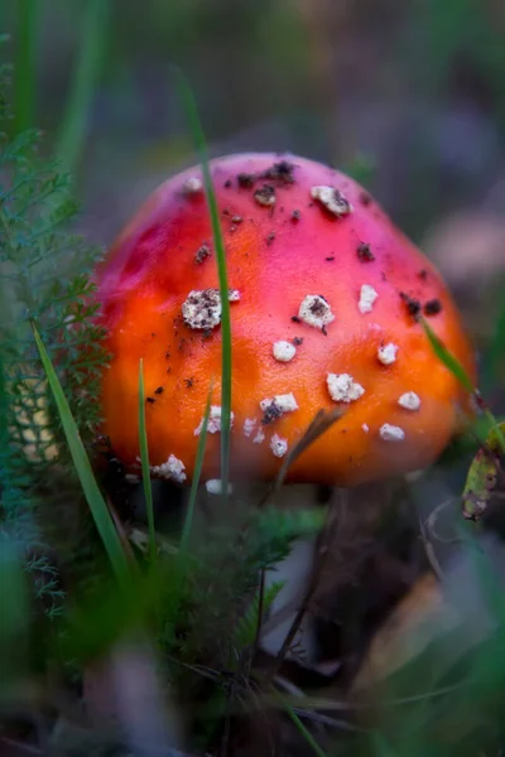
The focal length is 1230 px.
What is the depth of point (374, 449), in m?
0.225
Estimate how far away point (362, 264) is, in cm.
23.6
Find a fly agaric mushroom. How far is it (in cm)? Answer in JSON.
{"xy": [282, 328], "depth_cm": 22.5}
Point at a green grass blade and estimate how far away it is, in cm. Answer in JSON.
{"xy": [222, 271], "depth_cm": 20.1}
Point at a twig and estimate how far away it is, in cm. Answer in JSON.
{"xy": [309, 588], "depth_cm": 22.5}
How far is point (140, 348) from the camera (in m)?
0.229
